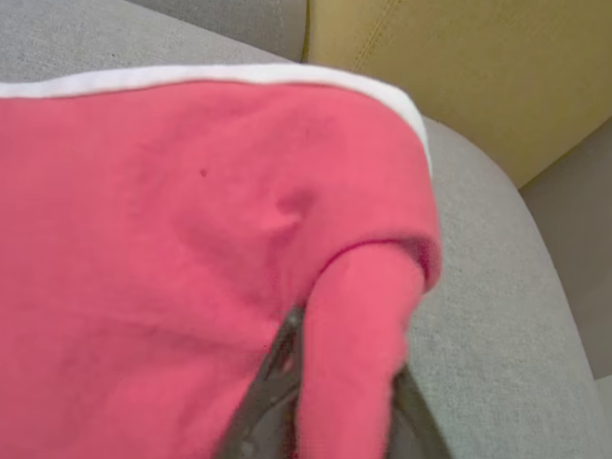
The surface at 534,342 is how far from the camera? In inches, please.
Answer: 9.9in
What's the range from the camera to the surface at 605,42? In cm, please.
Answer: 37.8cm
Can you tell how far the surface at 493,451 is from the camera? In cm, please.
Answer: 18.6cm
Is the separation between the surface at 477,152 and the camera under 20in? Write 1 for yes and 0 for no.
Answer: 1
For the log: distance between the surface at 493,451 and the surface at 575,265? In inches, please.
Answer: 14.4in
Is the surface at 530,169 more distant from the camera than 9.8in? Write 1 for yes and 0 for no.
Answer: 1
